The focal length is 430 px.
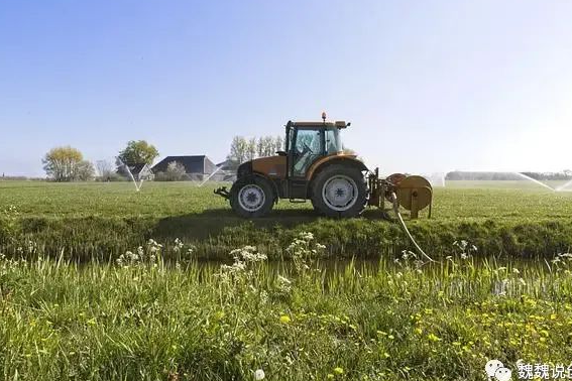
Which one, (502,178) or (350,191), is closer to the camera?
(350,191)

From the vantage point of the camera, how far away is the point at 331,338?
3.38 m

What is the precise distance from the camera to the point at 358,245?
9709 millimetres

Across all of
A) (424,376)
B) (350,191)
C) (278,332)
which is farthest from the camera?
(350,191)

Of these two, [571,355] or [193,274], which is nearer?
[571,355]

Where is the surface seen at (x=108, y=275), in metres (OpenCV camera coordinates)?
(-2.19, 1.05, 5.32)

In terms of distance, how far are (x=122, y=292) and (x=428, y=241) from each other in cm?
729

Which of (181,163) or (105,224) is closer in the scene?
(105,224)

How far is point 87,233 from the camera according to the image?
34.7 feet

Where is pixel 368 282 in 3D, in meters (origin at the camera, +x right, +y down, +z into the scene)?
(1.06, 1.19, 5.46)

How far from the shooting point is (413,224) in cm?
1036

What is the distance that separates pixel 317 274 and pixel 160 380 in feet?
11.1

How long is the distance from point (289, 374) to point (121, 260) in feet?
11.7

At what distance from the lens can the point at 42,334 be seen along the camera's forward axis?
329 centimetres

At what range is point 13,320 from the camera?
341 cm

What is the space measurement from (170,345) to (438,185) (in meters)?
32.4

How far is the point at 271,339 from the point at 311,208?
33.4ft

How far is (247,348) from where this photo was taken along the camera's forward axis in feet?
10.0

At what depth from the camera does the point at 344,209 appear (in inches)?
424

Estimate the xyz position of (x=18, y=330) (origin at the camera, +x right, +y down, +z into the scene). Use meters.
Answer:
(-1.96, 1.03, 3.19)

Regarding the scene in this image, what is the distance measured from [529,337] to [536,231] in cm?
785

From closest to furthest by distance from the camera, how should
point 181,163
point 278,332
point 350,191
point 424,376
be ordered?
point 424,376 < point 278,332 < point 350,191 < point 181,163

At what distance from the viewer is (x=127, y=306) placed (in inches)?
166
